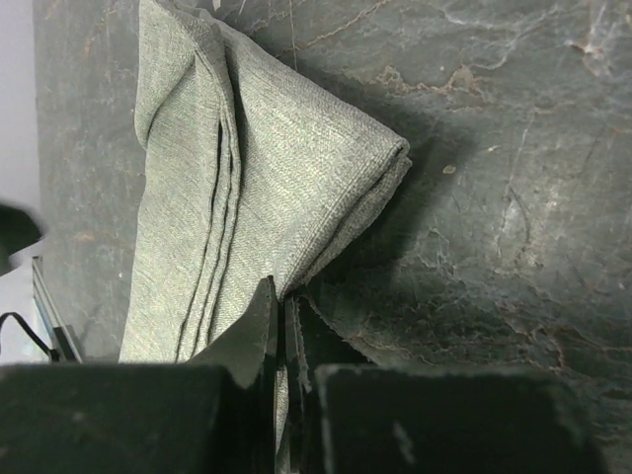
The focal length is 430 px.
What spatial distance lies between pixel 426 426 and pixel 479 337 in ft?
0.29

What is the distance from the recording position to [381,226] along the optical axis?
0.437 ft

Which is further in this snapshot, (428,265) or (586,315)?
(428,265)

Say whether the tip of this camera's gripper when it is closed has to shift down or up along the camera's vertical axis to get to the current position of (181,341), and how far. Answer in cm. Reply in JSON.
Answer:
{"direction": "down", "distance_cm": 3.8}

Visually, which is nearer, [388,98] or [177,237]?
[388,98]

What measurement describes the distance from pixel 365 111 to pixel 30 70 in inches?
26.03

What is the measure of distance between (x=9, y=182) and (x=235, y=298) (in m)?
0.63

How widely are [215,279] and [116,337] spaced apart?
21.9cm

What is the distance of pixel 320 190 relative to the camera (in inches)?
5.08

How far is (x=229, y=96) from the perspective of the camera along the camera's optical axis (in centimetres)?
16.6

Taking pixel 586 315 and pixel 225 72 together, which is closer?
pixel 586 315

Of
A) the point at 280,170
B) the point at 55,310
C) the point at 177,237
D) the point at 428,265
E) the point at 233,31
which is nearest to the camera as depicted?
the point at 428,265

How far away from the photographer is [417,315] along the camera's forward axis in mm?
126

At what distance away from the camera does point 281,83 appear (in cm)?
14.3

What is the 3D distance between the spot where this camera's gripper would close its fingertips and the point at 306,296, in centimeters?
2.7

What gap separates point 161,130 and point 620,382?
0.21m

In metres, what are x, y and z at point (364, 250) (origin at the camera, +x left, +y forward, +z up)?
(-0.015, 0.139, -0.004)

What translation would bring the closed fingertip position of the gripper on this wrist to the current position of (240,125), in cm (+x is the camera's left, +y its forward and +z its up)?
(1.9, 1.9, 6.1)

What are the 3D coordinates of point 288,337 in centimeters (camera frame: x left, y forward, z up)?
(0.6, 9.5, -2.2)

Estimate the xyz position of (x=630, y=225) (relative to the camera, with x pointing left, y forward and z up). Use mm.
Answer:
(-62, 87, 2)

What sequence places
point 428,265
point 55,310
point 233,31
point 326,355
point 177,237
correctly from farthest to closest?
1. point 55,310
2. point 177,237
3. point 233,31
4. point 428,265
5. point 326,355

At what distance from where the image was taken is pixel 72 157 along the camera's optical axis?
0.43 m

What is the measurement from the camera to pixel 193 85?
0.19 m

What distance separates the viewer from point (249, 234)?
6.99 inches

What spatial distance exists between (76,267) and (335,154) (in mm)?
426

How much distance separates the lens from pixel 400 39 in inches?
4.83

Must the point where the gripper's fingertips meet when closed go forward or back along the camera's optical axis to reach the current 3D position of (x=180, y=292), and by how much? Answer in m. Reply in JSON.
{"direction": "forward", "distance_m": 0.071}
